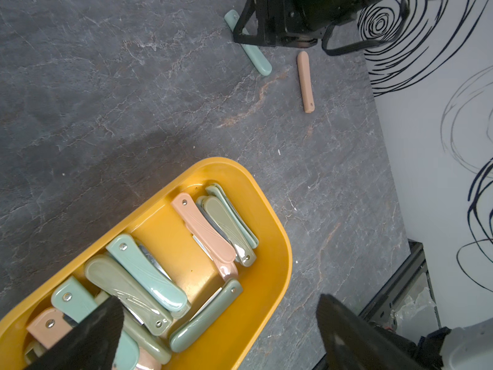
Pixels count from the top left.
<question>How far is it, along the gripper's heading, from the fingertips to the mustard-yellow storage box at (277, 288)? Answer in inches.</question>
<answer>around 3.7in</answer>
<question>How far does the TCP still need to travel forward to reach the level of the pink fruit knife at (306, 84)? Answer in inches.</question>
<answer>around 13.0in</answer>
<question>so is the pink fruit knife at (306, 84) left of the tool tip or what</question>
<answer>no</answer>
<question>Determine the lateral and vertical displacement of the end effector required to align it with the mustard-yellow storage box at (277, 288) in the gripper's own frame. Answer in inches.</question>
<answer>right 2.6in and down 4.3in</answer>
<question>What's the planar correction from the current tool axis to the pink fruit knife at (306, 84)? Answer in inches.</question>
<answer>right 6.0in and up 3.0in</answer>
